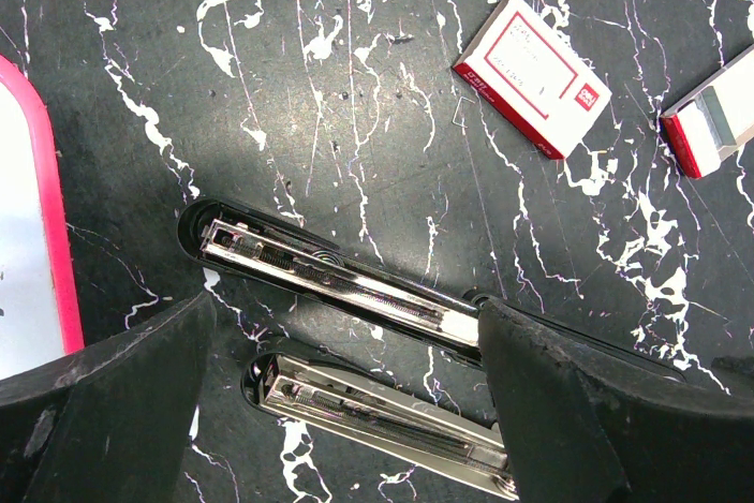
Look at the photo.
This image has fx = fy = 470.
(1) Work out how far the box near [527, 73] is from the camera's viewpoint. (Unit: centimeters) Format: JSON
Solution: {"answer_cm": 20.7}
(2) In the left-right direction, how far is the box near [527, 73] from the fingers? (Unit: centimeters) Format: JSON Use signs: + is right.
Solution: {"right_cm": 8.2}
